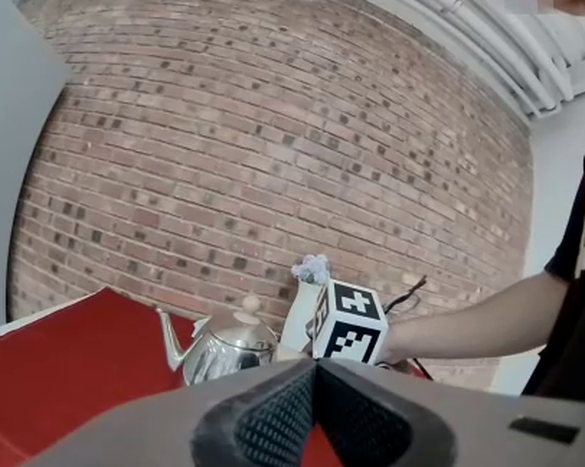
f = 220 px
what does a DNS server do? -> It translates domain names into IP addresses.
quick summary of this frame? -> A gripper's view of a red surface with a shiny metal kettle, a pale purple flower-like item and a cube with black-and-white markers near a person's arm, all in front of a brick wall.
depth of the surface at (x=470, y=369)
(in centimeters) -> Depth: 89.4 centimeters.
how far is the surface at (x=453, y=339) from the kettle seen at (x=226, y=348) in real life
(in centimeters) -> Around 28.7 centimeters.
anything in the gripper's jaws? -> nothing that I can see
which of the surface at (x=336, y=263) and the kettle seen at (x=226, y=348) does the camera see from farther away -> The surface at (x=336, y=263) is further.
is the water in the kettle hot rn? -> Can't tell from a photo whether there's water in it or how hot it is.
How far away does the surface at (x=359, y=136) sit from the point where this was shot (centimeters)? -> Roughly 82.1 centimeters from the viewpoint.
